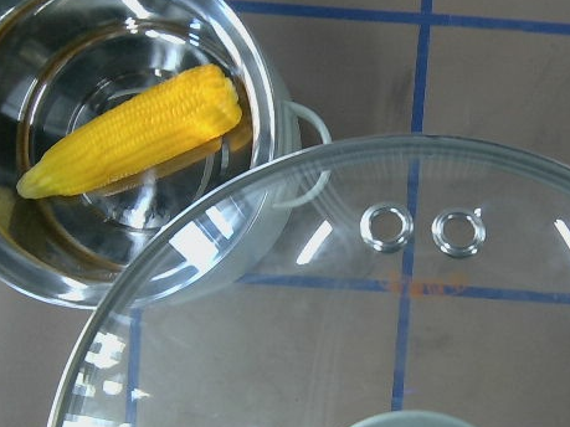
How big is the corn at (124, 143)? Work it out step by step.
Physical span ≈ 18.0 cm
Edge pixels: (22, 195), (233, 90)
Span in the image = √((233 - 22)² + (195 - 90)²) = 236 px
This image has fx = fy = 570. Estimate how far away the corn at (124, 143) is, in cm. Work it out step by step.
Depth = focal length · physical span / span in the image = 570 · 18.0 / 236 = 43.5 cm
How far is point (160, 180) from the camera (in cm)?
47.0
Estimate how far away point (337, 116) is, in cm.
50.7
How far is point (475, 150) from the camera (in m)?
0.206
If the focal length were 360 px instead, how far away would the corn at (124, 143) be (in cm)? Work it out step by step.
Depth = focal length · physical span / span in the image = 360 · 18.0 / 236 = 27.5 cm
